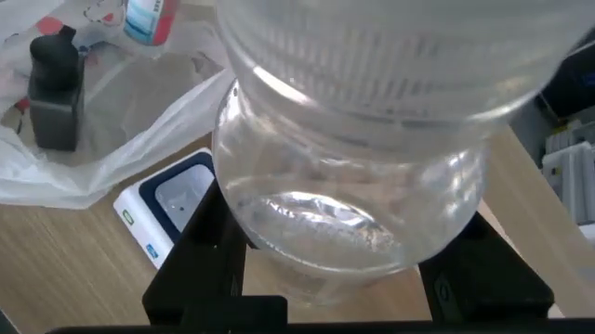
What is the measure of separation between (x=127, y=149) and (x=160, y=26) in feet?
0.57

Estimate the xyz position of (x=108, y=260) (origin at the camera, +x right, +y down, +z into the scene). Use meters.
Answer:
(-0.198, 0.101, 0.317)

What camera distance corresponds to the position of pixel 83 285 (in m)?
0.30

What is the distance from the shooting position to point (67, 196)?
0.31 meters

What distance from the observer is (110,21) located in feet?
1.30

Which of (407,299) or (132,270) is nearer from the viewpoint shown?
(132,270)

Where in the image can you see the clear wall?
[353,186]

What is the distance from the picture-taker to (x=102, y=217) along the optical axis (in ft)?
1.07

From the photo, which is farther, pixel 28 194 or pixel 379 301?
pixel 379 301

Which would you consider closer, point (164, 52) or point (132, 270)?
point (132, 270)

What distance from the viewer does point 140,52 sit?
40.7 cm

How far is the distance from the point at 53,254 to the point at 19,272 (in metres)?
0.03

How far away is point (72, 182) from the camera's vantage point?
289 mm

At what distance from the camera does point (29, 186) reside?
289 mm

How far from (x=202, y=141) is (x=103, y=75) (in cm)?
14.9

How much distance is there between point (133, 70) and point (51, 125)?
0.520 ft

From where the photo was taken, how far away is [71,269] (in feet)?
0.98

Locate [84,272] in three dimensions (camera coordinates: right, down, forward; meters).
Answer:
(-0.214, 0.109, 0.303)
